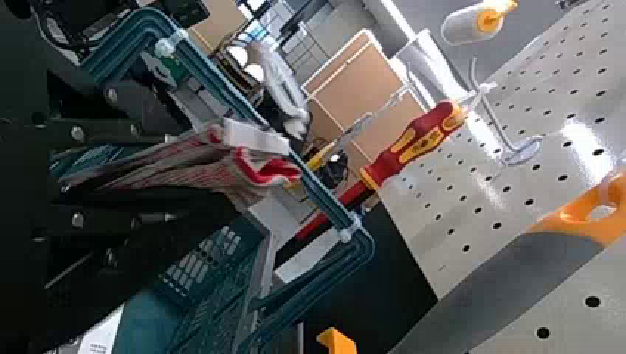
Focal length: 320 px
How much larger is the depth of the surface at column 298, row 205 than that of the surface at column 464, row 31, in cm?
287 cm.
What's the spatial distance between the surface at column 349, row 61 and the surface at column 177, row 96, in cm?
169 cm.
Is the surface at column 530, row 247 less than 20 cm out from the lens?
Yes.
